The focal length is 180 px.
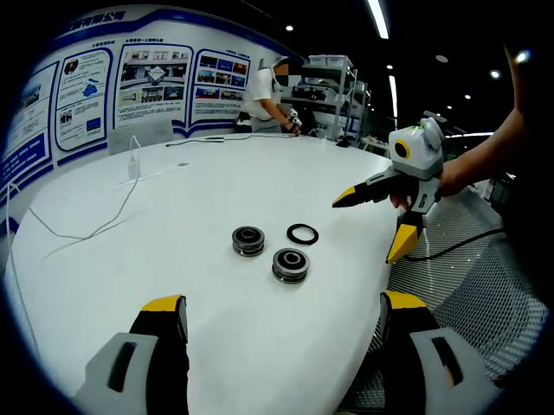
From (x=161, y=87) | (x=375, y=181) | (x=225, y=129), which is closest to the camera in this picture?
(x=375, y=181)

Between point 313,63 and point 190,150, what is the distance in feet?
8.159

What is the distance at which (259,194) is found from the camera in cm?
38.3

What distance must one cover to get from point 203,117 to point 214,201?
7.865 feet

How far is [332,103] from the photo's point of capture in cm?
204.7

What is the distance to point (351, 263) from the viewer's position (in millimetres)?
231

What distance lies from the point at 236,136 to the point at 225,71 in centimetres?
173.7

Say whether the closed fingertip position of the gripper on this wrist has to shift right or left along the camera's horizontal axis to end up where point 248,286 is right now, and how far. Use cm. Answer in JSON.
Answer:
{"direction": "left", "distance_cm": 3.8}

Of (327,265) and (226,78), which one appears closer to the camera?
(327,265)

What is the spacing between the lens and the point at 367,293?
0.186m

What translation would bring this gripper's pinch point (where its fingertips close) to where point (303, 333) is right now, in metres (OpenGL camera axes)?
(0.017, -0.052, -0.026)

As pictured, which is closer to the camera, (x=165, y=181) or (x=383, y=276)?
(x=383, y=276)

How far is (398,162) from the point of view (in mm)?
218

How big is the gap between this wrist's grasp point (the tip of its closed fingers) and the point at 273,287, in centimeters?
7.6

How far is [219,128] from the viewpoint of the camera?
2.420 m

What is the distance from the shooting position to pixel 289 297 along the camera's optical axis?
0.176 m

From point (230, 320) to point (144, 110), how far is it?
2.323m

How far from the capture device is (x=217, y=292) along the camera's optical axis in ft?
0.555

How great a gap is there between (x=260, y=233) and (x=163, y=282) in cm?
13.7

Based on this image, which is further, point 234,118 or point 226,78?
point 234,118

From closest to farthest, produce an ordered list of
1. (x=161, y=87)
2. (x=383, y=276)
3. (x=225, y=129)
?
(x=383, y=276) → (x=161, y=87) → (x=225, y=129)

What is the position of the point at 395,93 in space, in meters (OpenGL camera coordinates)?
(3.168, 3.314, -3.582)

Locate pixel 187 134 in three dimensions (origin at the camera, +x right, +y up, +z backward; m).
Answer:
(-1.260, 1.048, -2.070)

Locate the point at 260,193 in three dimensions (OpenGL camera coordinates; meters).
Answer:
(-0.045, 0.041, -0.387)

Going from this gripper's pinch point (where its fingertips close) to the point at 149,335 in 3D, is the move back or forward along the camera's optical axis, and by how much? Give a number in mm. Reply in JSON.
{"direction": "back", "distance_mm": 63}

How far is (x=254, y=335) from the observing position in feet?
0.441

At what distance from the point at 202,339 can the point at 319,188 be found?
16.40 inches
